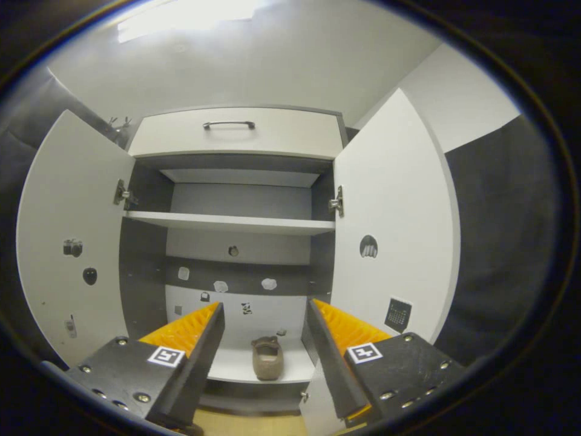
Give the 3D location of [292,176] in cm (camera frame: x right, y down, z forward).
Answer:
(0.6, -13.5, 54.8)

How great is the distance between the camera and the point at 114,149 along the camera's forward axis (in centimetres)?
25.4

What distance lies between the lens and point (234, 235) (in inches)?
24.54

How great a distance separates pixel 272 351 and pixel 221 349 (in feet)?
0.584

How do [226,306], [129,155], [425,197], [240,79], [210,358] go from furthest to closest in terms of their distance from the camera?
[240,79], [226,306], [129,155], [425,197], [210,358]

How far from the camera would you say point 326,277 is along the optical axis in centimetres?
44.3

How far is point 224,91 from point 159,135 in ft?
5.369

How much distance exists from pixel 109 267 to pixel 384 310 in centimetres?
49.3

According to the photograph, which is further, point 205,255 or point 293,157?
point 205,255

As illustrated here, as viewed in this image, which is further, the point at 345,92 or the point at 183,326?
the point at 345,92

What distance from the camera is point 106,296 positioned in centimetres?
22.7

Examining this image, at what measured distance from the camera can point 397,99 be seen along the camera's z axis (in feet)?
0.544

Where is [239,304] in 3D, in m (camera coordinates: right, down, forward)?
(-0.161, 0.329, 0.575)

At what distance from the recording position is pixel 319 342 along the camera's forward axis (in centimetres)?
9.9

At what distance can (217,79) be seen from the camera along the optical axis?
1.266m

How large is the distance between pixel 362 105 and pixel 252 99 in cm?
125.3

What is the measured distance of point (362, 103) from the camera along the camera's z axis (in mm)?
1772

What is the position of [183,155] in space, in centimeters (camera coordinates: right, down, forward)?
(-23.5, -16.2, 36.6)

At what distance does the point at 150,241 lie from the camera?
468mm

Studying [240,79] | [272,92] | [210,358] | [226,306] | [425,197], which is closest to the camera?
[210,358]

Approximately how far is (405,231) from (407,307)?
3.55 inches

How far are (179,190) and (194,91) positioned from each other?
1.554 metres

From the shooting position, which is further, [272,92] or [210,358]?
[272,92]
